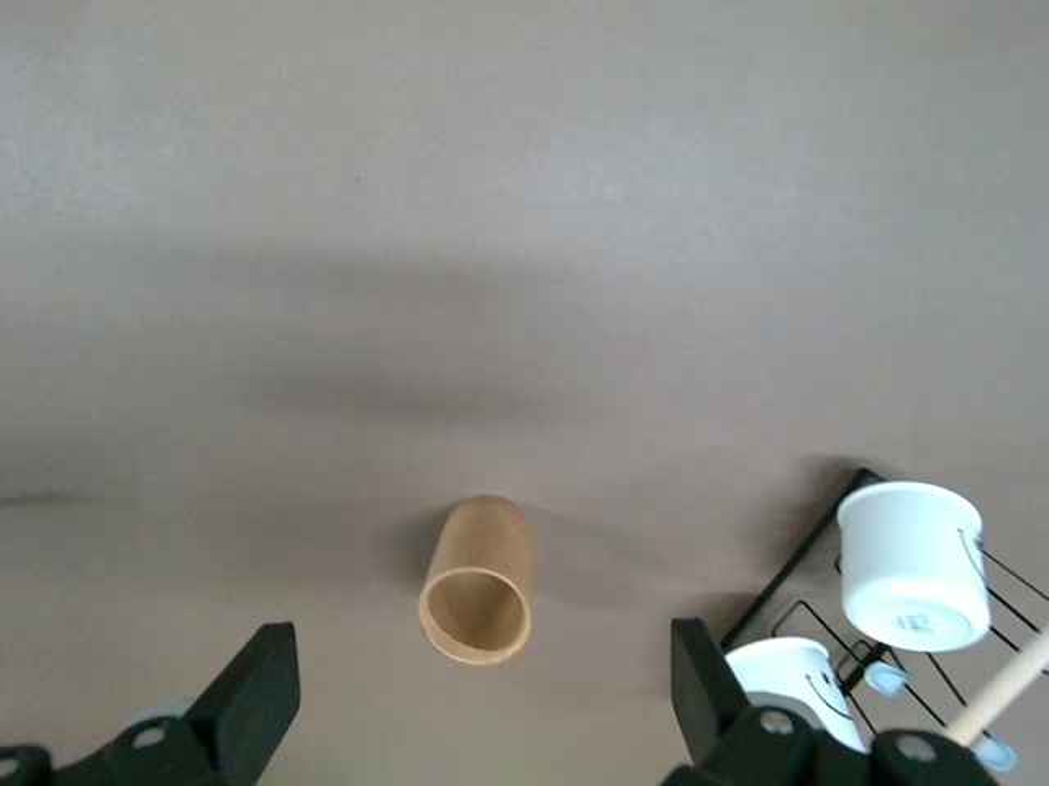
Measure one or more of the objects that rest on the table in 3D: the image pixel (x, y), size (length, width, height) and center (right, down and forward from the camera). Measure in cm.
- wooden cup: [476, 596]; [8.4, 7.8, 12.9]; [-3.3, 14.2, 51.0] cm

